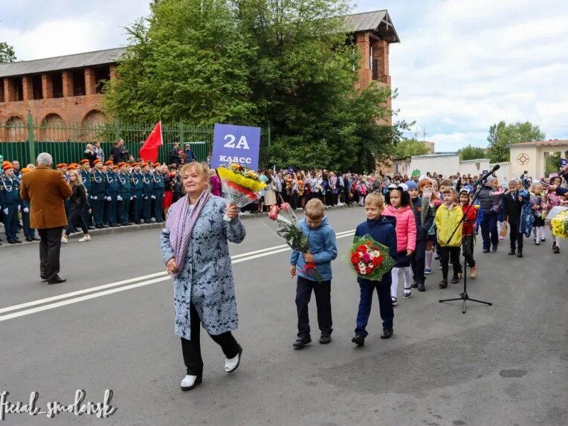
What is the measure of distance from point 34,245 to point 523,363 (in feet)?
38.7

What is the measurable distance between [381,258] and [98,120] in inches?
1781

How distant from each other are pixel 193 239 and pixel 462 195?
7.13 meters

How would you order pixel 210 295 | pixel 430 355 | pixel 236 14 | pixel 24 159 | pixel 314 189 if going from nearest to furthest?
pixel 210 295
pixel 430 355
pixel 24 159
pixel 314 189
pixel 236 14

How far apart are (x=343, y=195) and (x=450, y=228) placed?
2122cm

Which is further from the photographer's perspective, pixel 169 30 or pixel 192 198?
pixel 169 30

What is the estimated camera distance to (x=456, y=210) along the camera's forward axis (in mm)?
9443

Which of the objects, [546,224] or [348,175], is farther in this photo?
[348,175]

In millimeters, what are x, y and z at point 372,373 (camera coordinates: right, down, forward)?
(786, 1432, 5387)

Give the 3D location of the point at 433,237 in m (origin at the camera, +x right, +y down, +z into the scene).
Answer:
(2.57, 0.42, 10.41)

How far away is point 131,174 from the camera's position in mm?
18187

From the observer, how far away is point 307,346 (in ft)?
20.4

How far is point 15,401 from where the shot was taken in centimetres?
481

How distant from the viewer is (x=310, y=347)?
20.3 feet

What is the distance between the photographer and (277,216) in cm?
573

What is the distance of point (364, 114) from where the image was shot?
116 feet

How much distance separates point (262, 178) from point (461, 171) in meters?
39.9

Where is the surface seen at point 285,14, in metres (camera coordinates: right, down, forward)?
(0.06, -10.67, 32.50)

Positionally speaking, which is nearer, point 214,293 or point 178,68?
point 214,293

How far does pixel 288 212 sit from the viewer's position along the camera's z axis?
590cm

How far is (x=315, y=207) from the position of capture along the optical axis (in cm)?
627

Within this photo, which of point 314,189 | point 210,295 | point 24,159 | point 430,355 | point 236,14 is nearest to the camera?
point 210,295

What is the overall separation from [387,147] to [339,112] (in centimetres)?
466
